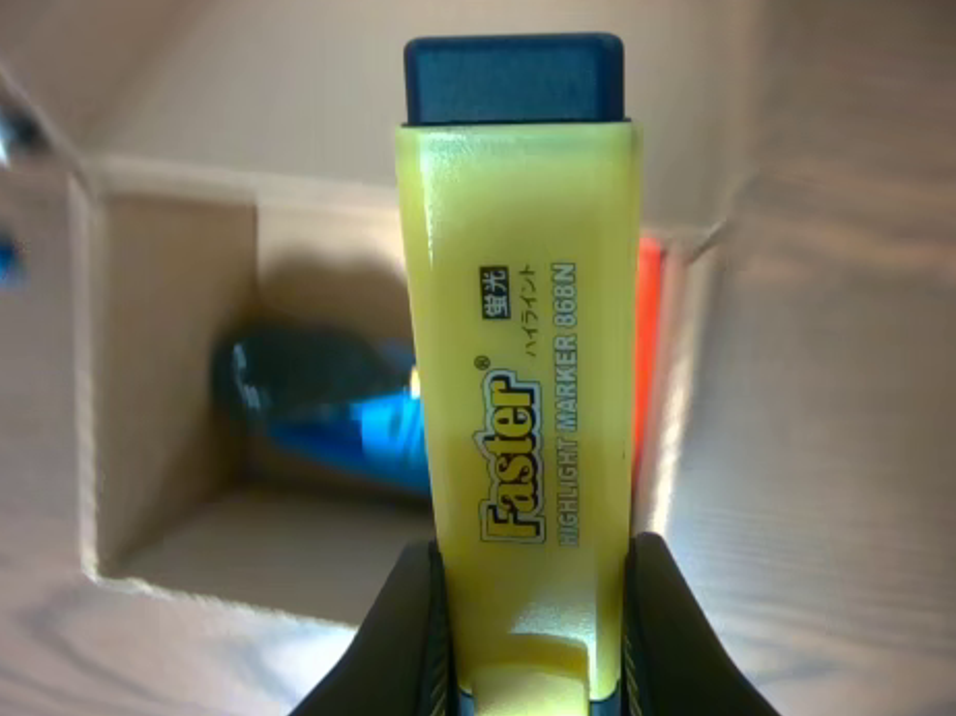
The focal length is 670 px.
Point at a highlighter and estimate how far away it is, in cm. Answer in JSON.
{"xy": [516, 139], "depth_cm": 6.4}
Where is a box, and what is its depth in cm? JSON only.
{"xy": [210, 83], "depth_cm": 21.8}
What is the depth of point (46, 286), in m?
0.315
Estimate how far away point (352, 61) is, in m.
0.225
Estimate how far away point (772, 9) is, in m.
0.269
